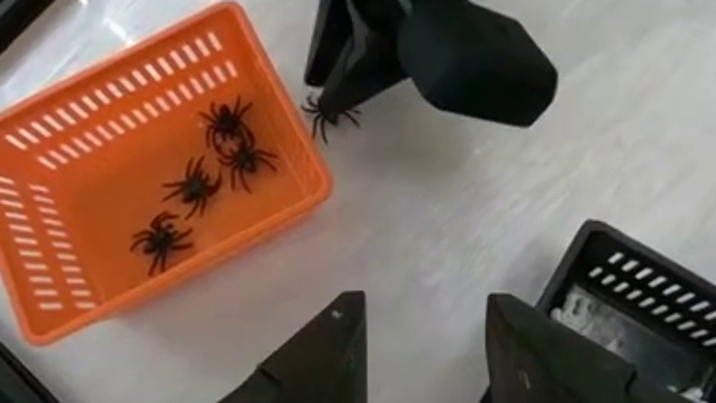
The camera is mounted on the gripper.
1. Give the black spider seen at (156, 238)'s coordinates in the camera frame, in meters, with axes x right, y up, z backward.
(-0.116, -0.014, -0.325)
